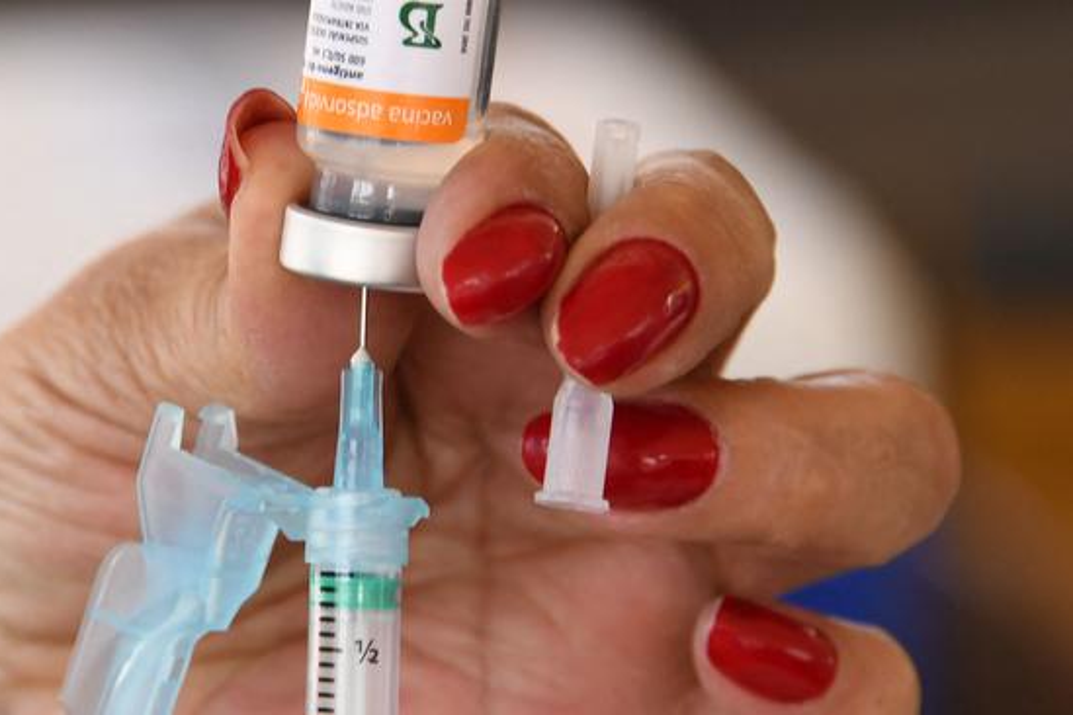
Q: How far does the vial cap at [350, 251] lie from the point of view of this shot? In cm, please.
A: Approximately 24.1cm
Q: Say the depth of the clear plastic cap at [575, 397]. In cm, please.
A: Approximately 24.8cm
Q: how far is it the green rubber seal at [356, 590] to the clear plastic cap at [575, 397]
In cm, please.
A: Approximately 2.9cm
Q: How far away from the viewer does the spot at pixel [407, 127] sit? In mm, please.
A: Approximately 237mm
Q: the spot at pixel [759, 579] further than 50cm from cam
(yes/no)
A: No
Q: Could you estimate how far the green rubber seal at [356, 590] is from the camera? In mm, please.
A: Approximately 245mm
